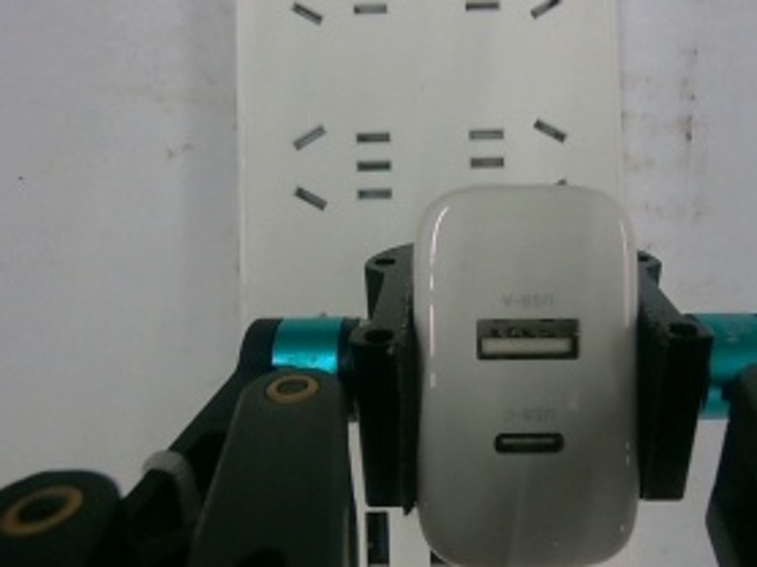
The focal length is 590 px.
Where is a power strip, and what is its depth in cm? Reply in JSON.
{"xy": [415, 99], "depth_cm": 13.1}
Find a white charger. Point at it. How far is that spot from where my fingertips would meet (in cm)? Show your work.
Where the fingertips would meet: pixel (506, 360), depth ≈ 11.2 cm
White charger: pixel (526, 252), depth ≈ 9.3 cm
Ahead = object depth - fingertip depth = 9.3 - 11.2 = -1.9 cm
Right of the fingertips ≈ 0.2 cm
Down from the fingertips ≈ -1.8 cm
Distance = √(ahead² + right² + down²) = √((-1.9)² + 0.2² + (-1.8)²) = 2.6 cm
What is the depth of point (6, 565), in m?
0.050
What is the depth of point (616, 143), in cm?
13.2
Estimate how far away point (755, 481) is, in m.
0.071
